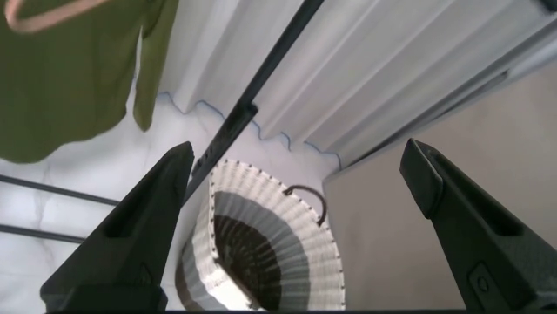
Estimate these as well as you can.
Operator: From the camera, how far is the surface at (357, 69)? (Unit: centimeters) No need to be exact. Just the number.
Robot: 122
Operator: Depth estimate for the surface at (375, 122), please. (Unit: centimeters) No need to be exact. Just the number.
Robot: 153
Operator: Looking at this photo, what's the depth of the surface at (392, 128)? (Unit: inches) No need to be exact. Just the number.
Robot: 60
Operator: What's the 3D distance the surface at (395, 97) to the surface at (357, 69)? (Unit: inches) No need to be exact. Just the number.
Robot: 12
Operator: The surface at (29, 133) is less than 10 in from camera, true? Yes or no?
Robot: no
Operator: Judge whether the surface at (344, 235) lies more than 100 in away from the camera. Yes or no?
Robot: no
